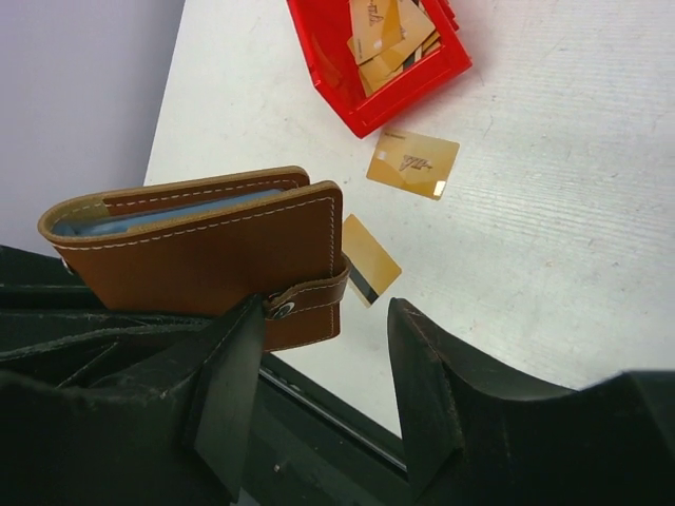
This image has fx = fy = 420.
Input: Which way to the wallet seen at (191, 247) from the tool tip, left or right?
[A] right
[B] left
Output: B
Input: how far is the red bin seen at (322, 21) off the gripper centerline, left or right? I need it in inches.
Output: 0.4 in left.
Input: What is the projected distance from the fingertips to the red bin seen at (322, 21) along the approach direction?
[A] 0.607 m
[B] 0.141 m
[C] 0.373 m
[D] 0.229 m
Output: C
